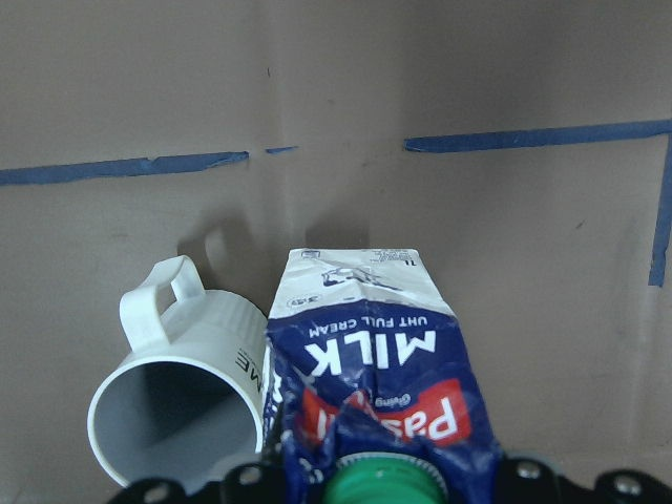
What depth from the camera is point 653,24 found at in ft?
0.887

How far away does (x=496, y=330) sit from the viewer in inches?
12.76

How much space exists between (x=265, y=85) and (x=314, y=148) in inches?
1.73

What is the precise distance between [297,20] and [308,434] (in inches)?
8.55

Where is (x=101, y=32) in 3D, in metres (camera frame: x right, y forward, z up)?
(-0.126, 0.259, 0.118)

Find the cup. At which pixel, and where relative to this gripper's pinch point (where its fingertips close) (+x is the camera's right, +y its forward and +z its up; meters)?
(183, 403), offset (-0.108, 0.141, -0.035)

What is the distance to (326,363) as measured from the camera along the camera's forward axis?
15.7 centimetres

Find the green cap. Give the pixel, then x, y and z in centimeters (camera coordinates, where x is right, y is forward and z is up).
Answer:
(380, 486), at (1.0, 11.7, -5.6)

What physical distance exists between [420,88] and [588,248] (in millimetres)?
148

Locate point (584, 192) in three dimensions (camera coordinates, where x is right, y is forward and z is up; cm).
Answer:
(15.1, 29.8, 3.7)

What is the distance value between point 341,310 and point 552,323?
209mm

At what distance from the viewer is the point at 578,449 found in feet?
1.171

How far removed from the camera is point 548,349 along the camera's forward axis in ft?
1.083

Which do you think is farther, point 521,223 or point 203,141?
point 521,223

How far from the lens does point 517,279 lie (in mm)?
314

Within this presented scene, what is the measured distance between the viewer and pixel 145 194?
0.942 ft

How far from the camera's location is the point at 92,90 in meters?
0.268

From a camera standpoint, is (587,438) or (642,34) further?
(587,438)

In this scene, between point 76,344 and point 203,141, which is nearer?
point 203,141
